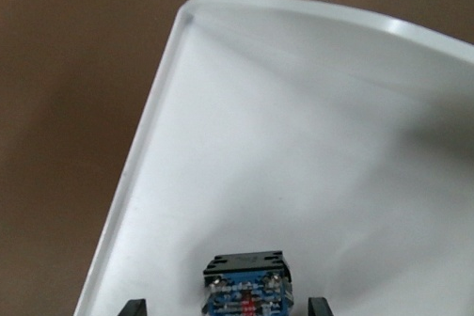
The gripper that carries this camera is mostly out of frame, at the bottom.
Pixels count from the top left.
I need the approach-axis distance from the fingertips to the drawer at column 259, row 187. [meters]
around 0.020 metres
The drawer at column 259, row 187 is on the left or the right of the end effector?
right
